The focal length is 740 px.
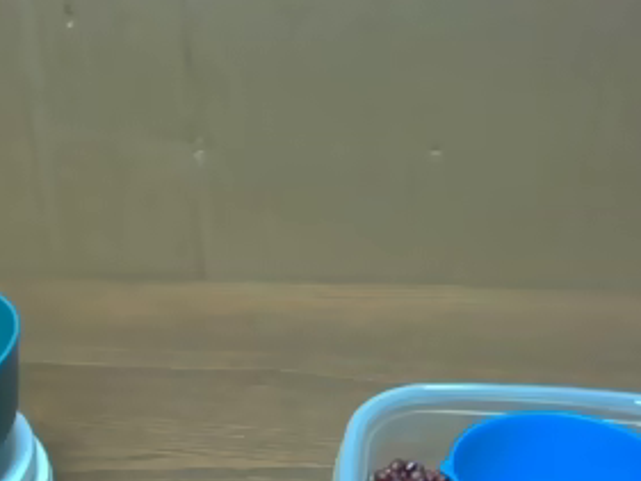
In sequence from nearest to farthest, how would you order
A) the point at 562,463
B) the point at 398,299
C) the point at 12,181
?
the point at 562,463 < the point at 398,299 < the point at 12,181

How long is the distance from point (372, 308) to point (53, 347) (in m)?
0.248

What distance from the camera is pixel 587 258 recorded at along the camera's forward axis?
60.7 cm

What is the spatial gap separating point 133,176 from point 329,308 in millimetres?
203

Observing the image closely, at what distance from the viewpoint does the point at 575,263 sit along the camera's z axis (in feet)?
1.999

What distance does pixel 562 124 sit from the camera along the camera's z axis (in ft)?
1.892

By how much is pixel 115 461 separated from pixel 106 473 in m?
0.010

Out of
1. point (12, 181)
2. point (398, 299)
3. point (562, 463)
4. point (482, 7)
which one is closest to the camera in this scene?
point (562, 463)

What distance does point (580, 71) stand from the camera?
0.564 m

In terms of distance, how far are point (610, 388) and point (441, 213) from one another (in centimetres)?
19.4

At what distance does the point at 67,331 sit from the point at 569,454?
38.5 cm

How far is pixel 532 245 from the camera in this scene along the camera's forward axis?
60.8 centimetres

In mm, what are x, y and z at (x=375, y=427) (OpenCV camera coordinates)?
(23, 82, 321)

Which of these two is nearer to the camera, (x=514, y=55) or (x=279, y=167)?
(x=514, y=55)

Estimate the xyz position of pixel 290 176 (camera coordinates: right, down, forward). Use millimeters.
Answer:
(-26, -51, 613)

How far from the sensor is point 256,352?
0.527 m

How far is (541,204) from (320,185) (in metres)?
0.172

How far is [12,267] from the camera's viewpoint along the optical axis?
67.2 centimetres

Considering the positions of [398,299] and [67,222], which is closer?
[398,299]

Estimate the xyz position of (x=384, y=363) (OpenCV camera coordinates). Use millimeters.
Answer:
(42, 84, 508)

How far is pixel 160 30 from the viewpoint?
0.587m

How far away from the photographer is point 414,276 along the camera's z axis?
24.73 inches

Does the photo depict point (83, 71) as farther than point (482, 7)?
Yes
